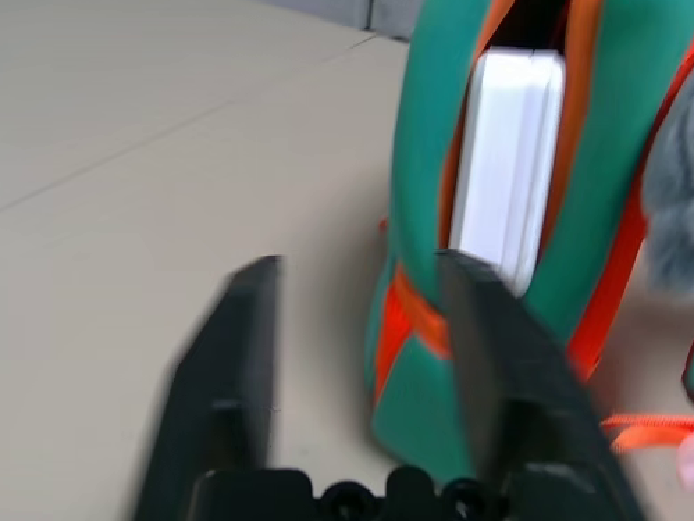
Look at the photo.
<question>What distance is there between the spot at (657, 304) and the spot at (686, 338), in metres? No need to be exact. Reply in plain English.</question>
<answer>distance from the spot at (657, 304) to the spot at (686, 338) is roughly 0.03 m</answer>
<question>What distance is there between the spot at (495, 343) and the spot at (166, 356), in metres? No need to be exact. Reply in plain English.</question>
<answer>distance from the spot at (495, 343) to the spot at (166, 356) is roughly 0.26 m</answer>
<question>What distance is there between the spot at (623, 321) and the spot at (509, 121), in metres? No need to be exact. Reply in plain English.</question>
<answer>distance from the spot at (623, 321) to the spot at (509, 121) is roughly 0.25 m</answer>
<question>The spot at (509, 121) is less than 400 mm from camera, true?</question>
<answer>yes</answer>
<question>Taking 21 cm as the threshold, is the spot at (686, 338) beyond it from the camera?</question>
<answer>yes</answer>
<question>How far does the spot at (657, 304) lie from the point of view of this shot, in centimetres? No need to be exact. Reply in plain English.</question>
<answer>Measured from the camera, the spot at (657, 304) is 40 cm away.</answer>
